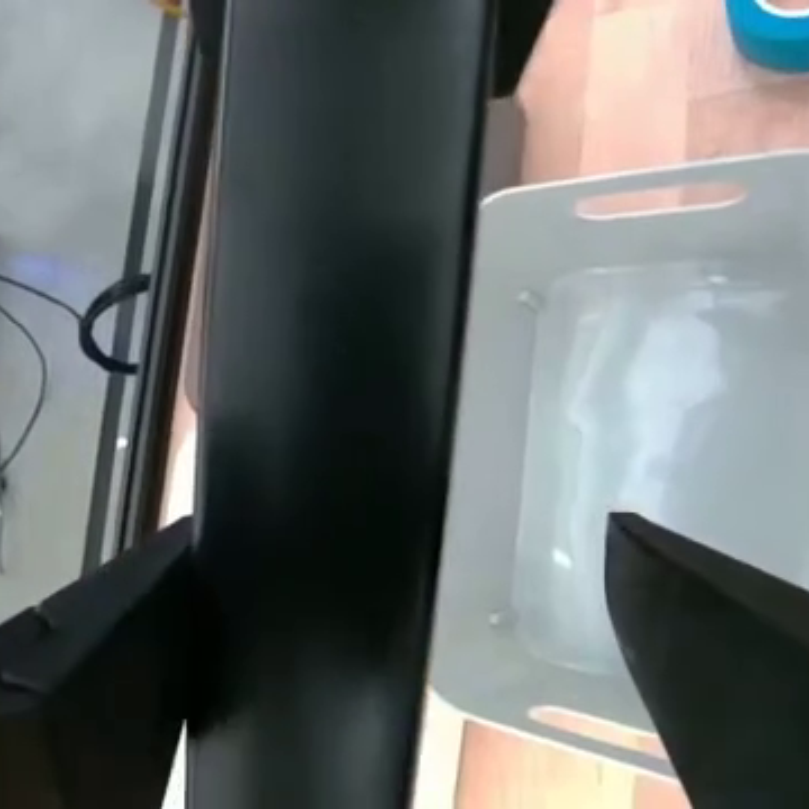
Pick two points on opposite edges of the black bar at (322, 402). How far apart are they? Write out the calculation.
Actual size ~ 2.8 cm
Edge pixels: (205, 392), (451, 414)
Apparent size = sqrt((451 - 205)**2 + (414 - 392)**2) = 247 px
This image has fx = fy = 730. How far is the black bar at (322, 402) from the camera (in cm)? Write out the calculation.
Depth = focal length * actual size / apparent size = 730 * 2.8 / 247 = 8.3 cm
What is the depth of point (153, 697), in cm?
8.2
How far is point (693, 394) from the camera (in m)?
0.299
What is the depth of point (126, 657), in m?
0.074
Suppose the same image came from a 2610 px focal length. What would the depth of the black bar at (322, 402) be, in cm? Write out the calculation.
Depth = focal length * actual size / apparent size = 2610 * 2.8 / 247 = 29.6 cm
